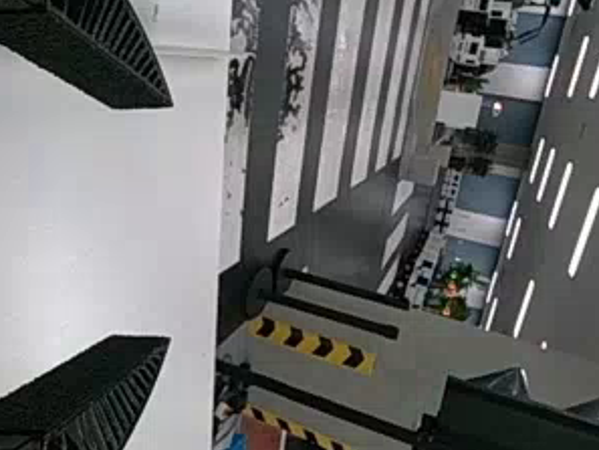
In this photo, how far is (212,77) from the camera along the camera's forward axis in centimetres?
54.8

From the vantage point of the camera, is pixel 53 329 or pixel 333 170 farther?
pixel 333 170

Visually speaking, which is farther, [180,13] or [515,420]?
[515,420]

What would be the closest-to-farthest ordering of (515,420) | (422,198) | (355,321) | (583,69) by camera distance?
(515,420) → (355,321) → (583,69) → (422,198)

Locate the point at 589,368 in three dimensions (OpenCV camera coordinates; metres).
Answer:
(1.823, 0.902, 2.621)

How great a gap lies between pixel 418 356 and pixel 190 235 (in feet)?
7.638

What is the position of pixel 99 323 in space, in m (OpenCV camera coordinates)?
(-0.211, 0.105, 0.476)

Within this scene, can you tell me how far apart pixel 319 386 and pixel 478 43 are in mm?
7491

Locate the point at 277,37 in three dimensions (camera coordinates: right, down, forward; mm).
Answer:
(-109, -945, 2200)

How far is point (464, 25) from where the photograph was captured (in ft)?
26.128

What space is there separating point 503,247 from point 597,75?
299.00 inches

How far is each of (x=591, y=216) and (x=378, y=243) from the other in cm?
283.1

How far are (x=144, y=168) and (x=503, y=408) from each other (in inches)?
62.35

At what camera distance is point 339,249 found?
4.362 metres

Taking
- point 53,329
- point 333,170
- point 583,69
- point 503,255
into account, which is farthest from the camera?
point 503,255

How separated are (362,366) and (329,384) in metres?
0.295

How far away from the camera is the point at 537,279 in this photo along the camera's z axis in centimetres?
770.9

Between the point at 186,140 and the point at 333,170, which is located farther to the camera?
the point at 333,170

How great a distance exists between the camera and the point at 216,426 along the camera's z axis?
2501 millimetres

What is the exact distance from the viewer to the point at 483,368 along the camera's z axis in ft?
8.366

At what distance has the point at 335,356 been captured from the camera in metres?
2.502

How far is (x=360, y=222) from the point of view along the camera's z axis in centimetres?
490.3

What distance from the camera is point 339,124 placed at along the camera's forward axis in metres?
3.424
